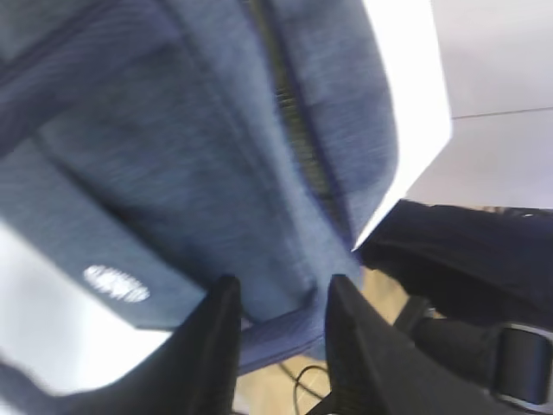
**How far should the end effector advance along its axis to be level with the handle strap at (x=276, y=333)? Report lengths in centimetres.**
0.8 cm

